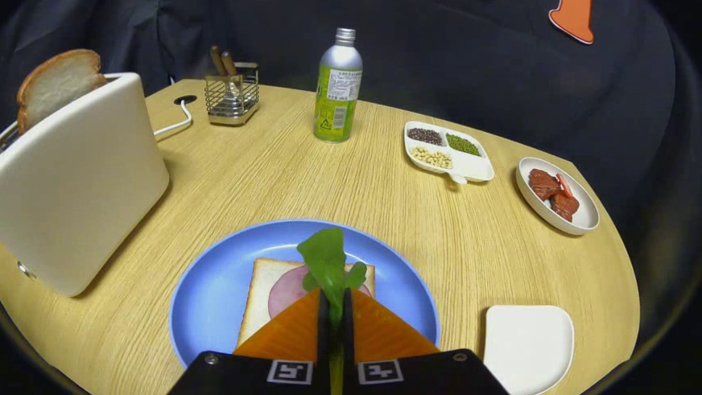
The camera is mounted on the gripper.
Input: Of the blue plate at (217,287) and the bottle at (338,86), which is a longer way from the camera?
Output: The bottle, by depth.
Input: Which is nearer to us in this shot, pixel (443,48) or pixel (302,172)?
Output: It's pixel (302,172).
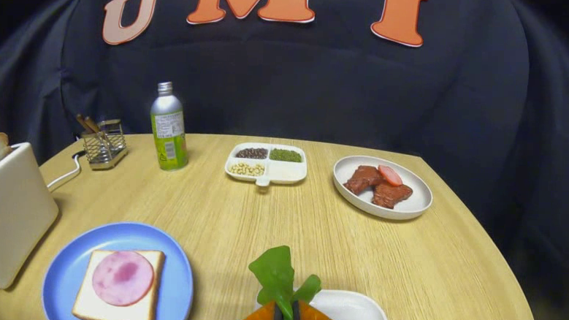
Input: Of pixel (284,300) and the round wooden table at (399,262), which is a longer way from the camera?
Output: The round wooden table at (399,262), by depth.
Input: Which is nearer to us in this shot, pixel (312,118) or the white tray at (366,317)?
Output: It's the white tray at (366,317).
